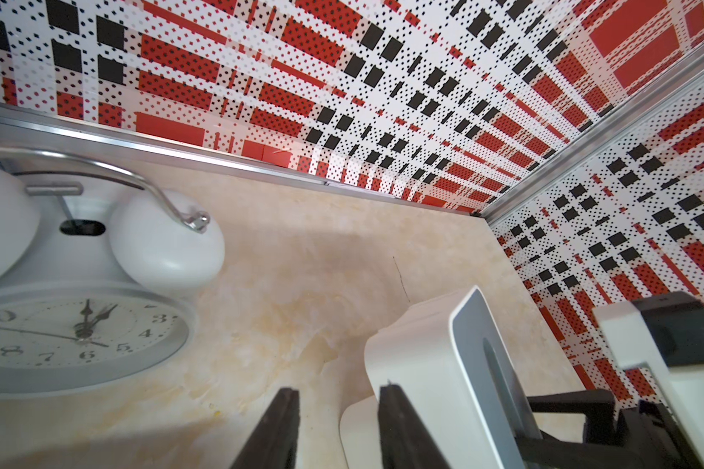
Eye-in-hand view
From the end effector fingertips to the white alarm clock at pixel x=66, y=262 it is 11.4 cm.
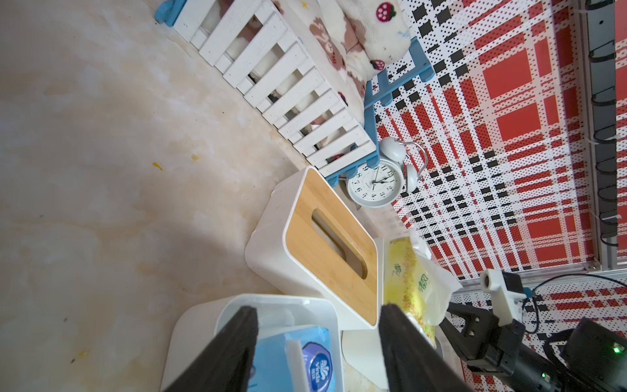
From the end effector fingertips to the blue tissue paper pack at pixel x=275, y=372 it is 7.3 cm.
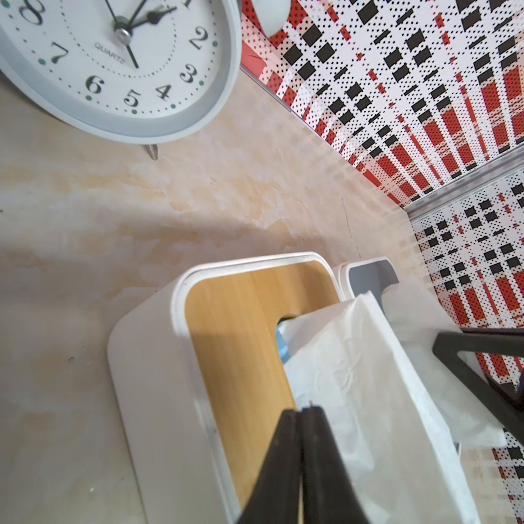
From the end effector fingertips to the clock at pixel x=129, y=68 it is 16.9 cm.
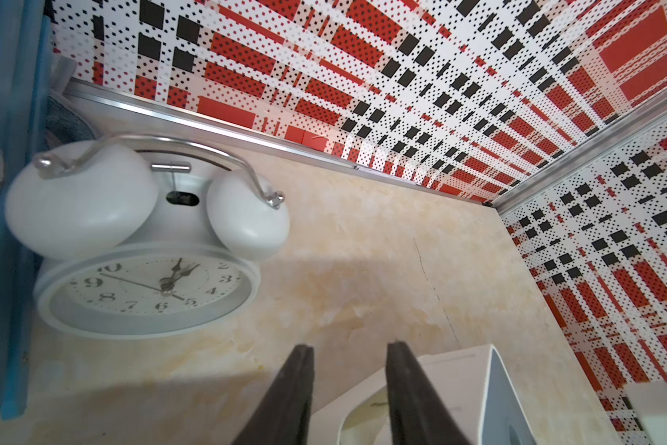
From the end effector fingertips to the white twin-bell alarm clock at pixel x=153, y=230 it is 10.0 cm.
